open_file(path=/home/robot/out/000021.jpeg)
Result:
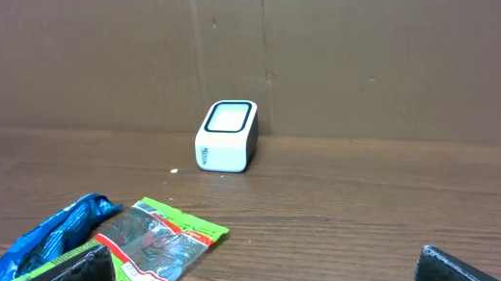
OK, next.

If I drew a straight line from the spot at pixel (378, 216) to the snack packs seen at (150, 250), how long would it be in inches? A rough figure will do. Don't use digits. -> Eleven inches
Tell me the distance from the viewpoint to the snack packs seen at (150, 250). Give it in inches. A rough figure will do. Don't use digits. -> Fourteen inches
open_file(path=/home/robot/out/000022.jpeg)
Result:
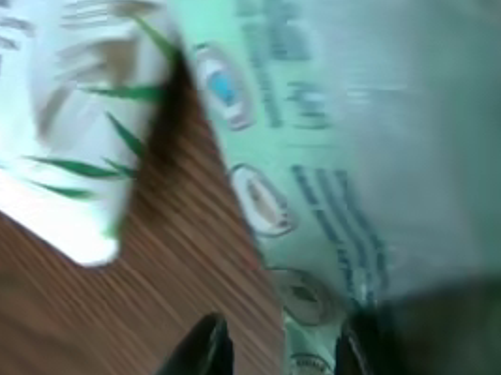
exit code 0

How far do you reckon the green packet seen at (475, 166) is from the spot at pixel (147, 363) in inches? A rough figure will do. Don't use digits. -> Four inches
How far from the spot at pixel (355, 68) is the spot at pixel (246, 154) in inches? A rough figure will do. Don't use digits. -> One inch
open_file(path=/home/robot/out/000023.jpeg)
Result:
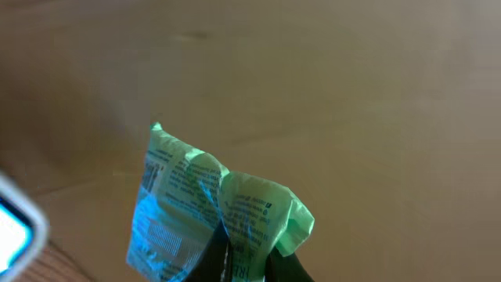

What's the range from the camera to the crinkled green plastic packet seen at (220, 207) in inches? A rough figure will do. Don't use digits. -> Three inches
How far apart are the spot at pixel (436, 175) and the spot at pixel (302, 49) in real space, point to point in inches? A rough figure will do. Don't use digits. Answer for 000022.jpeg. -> One inch
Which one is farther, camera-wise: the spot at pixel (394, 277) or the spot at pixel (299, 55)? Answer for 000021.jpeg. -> The spot at pixel (299, 55)
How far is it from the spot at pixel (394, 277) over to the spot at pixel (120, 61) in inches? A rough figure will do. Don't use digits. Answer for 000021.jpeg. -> Twenty-seven inches
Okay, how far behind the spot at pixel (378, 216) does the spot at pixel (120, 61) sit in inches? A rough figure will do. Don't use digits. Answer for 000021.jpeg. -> Thirteen inches
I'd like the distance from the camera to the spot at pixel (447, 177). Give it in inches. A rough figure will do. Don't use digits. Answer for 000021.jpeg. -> Eighteen inches
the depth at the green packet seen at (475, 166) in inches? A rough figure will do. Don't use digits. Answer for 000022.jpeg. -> Three inches
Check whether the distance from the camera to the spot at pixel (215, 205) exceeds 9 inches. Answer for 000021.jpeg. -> Yes
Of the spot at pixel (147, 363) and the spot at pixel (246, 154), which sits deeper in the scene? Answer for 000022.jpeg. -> The spot at pixel (147, 363)
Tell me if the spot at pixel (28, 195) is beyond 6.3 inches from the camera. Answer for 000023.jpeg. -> Yes
